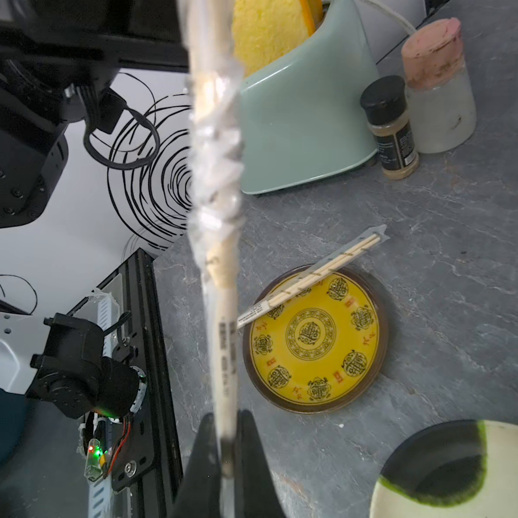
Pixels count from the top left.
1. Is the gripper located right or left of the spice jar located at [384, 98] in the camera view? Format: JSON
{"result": "left"}
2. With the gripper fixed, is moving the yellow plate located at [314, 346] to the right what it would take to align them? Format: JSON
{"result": false}
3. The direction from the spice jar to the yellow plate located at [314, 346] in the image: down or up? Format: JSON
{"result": "down"}
